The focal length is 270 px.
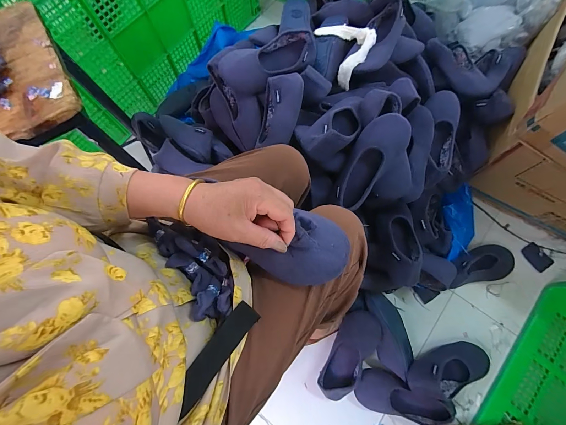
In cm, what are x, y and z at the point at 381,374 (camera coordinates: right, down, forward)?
(26.9, 44.0, 72.5)

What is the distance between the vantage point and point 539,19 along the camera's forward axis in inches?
35.16

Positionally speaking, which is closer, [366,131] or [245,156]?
[245,156]

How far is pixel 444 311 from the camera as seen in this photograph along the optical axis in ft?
2.607

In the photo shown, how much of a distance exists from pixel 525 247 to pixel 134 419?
109.7 cm

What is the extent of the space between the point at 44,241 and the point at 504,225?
113.7 centimetres

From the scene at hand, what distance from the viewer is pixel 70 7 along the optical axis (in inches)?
26.72

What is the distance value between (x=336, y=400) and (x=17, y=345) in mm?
768

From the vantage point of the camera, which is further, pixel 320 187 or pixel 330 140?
pixel 320 187

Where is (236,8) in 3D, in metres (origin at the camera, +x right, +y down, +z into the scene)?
(-0.196, -0.856, 1.120)

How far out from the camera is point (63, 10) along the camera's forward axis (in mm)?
670

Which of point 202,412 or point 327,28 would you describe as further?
point 327,28

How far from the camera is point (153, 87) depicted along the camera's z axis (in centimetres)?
102.2

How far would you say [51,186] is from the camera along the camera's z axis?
25.6cm

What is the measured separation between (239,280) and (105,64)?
2.899 feet

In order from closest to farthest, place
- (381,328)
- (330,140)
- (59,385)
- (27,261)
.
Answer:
(59,385)
(27,261)
(330,140)
(381,328)

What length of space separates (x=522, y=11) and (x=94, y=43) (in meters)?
1.353

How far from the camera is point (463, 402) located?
72.6 cm

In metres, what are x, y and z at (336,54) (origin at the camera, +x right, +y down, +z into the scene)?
(0.144, -0.423, 0.712)

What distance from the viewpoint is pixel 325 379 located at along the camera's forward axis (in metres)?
0.710

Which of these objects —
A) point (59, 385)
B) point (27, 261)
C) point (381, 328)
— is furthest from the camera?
point (381, 328)

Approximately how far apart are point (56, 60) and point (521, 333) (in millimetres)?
1289

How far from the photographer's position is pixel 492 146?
73.8cm
